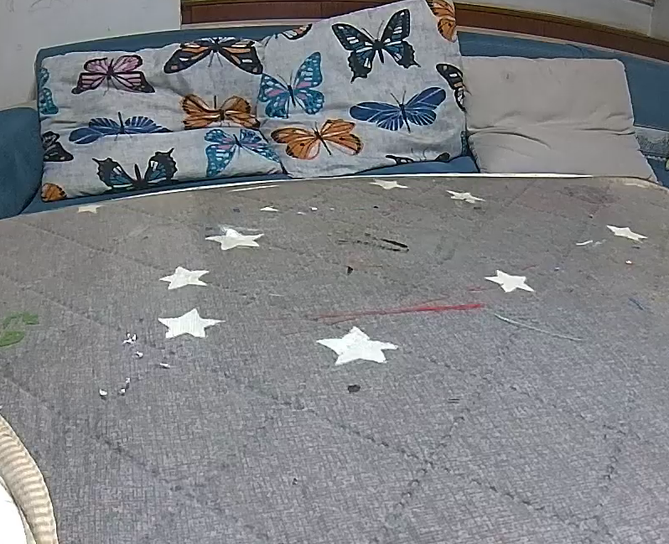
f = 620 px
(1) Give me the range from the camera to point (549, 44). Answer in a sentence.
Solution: From where the picture was taken, point (549, 44) is about 67.6 inches away.
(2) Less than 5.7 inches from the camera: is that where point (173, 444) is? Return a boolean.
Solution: false
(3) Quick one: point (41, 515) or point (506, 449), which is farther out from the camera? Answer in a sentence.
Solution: Looking at point (506, 449) and point (41, 515), the one further back is point (506, 449).
